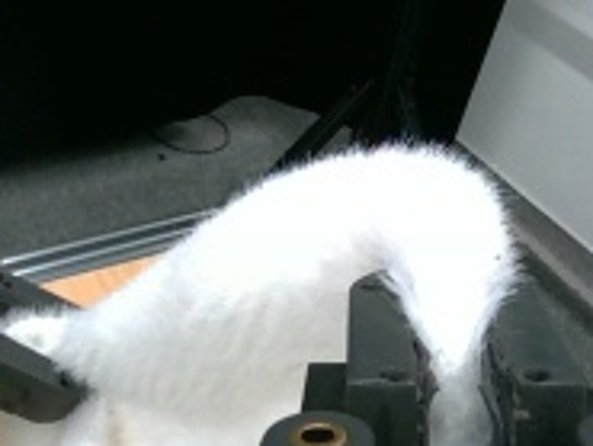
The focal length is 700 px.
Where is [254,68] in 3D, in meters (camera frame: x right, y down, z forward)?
(-0.098, -0.385, 1.822)

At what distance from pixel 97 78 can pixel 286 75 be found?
1.596 ft

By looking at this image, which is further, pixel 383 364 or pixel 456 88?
pixel 456 88

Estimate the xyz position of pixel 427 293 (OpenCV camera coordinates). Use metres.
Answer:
(0.020, 0.011, 0.104)

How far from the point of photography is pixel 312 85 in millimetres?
1931

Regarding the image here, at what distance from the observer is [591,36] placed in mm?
1426

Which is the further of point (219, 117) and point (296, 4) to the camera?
point (219, 117)

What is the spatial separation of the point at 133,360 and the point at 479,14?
4.237 ft

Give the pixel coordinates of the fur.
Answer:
(453, 332)

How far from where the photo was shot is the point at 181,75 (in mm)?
1737

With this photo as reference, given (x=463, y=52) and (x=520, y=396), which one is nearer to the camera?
(x=520, y=396)

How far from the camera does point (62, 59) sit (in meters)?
1.565

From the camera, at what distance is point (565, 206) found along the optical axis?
5.189 ft

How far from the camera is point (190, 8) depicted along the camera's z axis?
64.22 inches

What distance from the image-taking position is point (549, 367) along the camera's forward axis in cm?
7.8

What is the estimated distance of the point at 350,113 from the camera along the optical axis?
1.584 meters

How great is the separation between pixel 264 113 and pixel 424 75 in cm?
64.1

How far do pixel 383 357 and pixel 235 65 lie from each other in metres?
1.760
